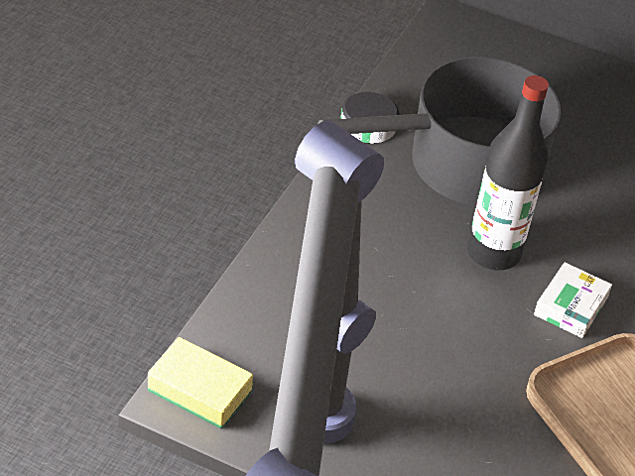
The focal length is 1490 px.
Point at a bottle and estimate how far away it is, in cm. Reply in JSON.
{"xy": [511, 183], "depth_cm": 193.2}
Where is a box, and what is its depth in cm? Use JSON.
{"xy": [572, 299], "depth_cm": 198.2}
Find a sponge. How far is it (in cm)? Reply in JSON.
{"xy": [199, 383], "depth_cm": 181.8}
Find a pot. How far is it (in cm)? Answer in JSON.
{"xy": [466, 113], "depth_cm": 225.8}
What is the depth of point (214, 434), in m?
1.810
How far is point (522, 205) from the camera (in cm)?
196.2
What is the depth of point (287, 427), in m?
1.321
